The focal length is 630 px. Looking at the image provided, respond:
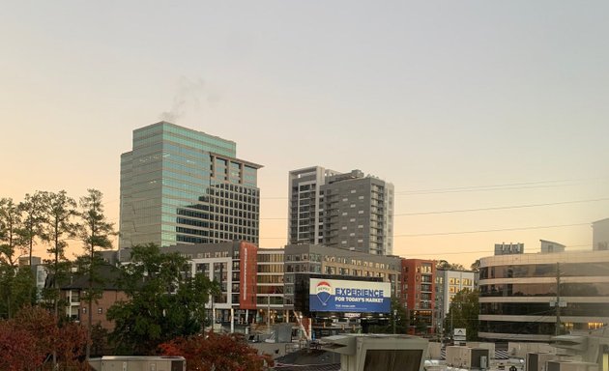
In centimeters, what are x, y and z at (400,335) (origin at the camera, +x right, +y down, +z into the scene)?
(384, 600, 2534)

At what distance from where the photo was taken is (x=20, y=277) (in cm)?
6209

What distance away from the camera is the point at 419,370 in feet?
80.1

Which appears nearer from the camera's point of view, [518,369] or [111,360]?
[111,360]

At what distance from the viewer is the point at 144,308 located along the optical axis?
211ft

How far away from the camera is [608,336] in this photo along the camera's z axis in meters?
33.9

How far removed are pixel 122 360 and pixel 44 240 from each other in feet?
83.9

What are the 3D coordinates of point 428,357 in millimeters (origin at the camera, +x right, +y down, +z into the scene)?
(13920, 19337, 71125)

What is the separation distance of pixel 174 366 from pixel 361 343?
23097 millimetres

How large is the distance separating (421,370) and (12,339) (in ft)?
88.4

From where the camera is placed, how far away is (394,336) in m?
24.9

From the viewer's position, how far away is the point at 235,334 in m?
46.5

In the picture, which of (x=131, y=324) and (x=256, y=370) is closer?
(x=256, y=370)

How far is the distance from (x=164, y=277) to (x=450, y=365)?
30127 millimetres

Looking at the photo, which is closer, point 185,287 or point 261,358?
point 261,358

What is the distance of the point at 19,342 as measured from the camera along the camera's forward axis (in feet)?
128

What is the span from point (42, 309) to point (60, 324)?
21777 millimetres

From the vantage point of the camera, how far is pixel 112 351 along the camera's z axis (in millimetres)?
72938

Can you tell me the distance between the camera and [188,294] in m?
65.4

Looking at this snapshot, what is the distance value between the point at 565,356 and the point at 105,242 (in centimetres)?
4118

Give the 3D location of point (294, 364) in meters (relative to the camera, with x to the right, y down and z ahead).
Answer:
(-1.09, 19.32, 68.38)
